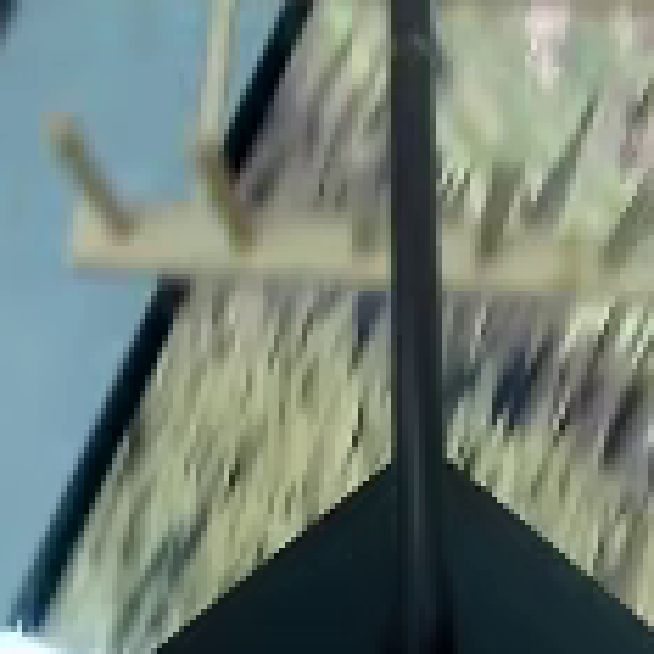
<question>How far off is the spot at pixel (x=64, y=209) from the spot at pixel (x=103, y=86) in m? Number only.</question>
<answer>0.046</answer>
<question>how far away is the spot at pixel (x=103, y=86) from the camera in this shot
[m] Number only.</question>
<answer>0.470</answer>
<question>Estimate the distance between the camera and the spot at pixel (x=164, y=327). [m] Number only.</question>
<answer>0.448</answer>
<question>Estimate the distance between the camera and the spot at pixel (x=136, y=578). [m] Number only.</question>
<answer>0.429</answer>
